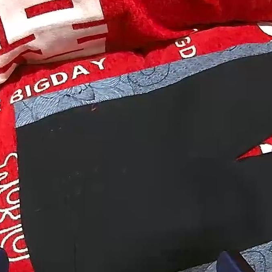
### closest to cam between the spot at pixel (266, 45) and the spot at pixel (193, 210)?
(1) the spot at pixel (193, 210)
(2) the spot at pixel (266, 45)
1

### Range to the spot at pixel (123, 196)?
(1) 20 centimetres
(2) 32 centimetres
2

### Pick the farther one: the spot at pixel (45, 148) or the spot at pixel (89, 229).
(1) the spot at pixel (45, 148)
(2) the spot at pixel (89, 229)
1

